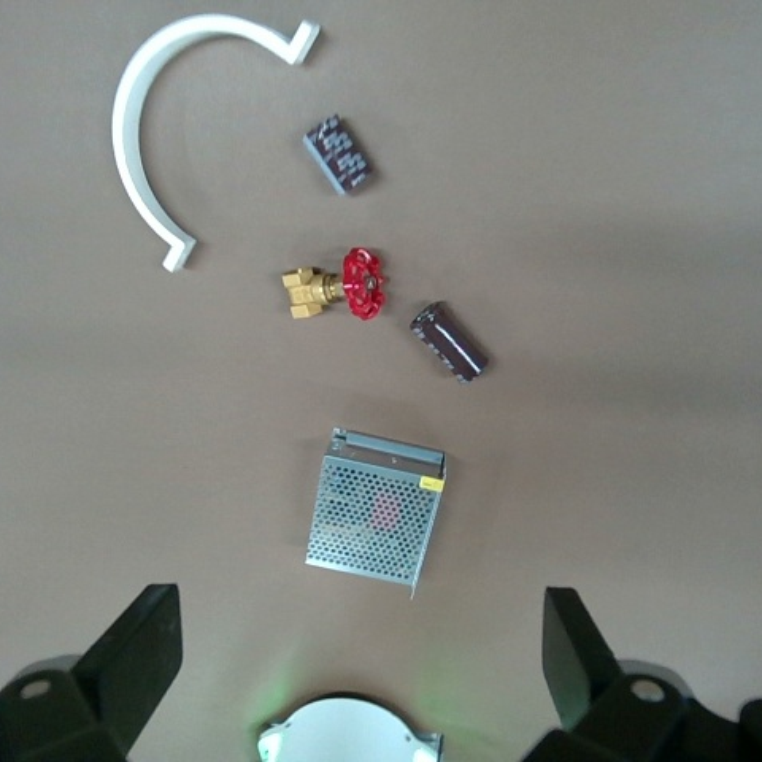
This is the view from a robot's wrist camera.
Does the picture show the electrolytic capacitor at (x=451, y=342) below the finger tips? No.
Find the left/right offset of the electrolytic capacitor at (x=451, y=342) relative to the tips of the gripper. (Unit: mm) Right by 49 millimeters.
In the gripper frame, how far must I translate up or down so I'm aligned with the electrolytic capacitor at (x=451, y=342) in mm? Up by 70 millimeters.
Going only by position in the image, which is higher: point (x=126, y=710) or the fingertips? The fingertips.
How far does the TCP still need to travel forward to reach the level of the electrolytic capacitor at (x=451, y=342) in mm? 311 millimeters.
